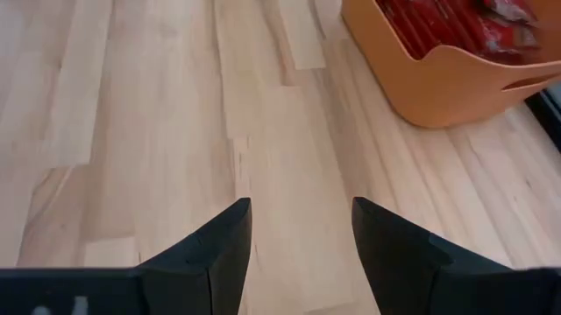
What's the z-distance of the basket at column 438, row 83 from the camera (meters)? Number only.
0.266
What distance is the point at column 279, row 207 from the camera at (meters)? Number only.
0.277
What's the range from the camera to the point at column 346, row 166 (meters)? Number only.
0.304
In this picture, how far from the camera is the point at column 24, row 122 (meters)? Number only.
0.292
